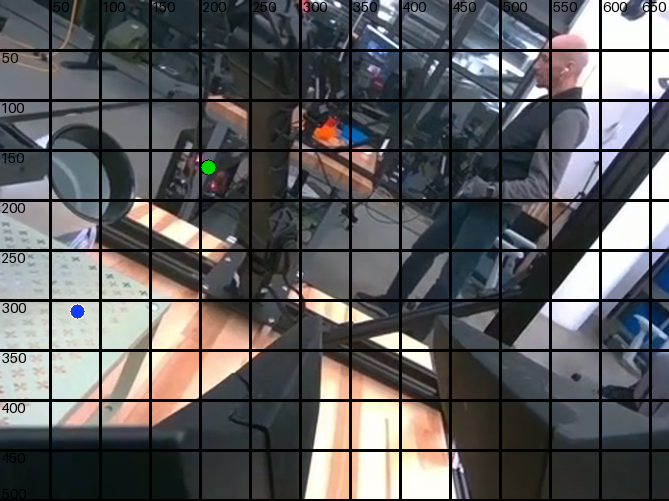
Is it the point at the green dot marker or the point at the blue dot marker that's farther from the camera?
The point at the green dot marker.
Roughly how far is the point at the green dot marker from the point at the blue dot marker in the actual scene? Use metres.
Roughly 1.9 m.
